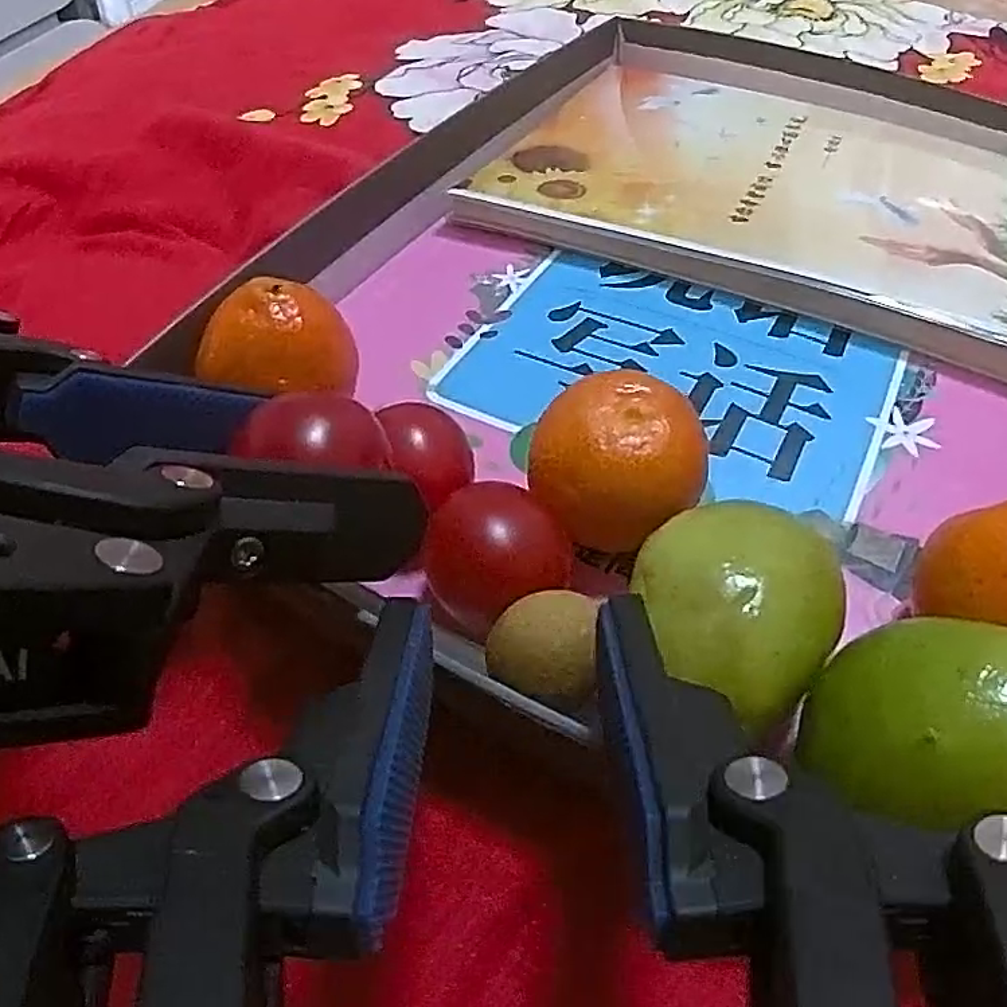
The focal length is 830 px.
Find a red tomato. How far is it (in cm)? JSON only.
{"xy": [496, 545], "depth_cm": 15.4}
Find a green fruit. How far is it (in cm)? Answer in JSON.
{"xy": [929, 721], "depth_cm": 10.0}
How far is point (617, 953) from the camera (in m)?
0.120
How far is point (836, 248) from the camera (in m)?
0.239
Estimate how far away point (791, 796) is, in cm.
7.2
